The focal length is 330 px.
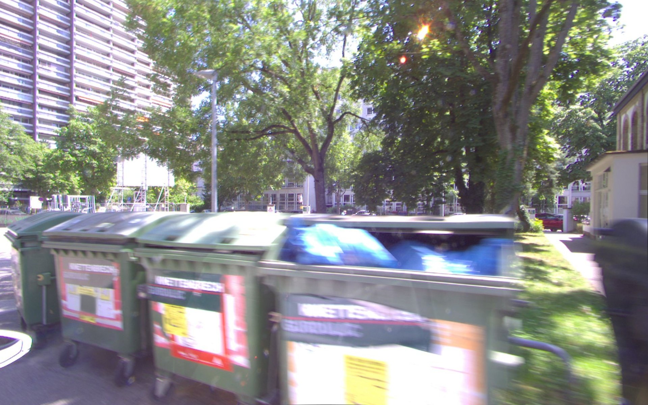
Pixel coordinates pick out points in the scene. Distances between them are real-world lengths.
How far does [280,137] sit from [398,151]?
254 inches

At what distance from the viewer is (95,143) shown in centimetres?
3323

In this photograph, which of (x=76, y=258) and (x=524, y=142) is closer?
(x=76, y=258)

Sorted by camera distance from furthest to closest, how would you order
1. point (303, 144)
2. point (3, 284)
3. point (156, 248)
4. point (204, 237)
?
point (303, 144), point (3, 284), point (156, 248), point (204, 237)

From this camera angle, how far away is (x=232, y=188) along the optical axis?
51.8 metres

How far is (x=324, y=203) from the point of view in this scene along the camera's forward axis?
14.1 meters

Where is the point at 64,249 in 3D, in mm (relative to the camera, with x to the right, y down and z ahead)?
(-2462, 374, 3145)

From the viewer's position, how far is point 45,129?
65225 mm

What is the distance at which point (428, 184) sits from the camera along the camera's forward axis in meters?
14.4

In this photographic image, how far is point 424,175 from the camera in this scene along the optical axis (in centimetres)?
1568

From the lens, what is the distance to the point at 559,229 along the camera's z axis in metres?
29.9

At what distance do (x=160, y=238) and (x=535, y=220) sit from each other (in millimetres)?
30356

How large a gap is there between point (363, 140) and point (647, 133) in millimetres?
14306

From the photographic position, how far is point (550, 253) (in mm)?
11026

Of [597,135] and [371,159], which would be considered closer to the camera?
[371,159]

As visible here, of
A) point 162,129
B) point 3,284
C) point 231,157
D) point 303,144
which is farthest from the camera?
point 303,144

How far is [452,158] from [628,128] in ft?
41.6

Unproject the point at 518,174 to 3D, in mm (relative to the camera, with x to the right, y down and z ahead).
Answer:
(5371, -902, 9144)

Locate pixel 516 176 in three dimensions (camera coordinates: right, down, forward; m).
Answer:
(5.28, -0.86, 9.12)

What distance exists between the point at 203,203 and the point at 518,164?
5339 centimetres

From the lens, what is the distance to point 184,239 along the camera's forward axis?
240 centimetres

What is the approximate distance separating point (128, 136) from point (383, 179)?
11.1 m

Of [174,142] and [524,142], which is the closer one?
[524,142]
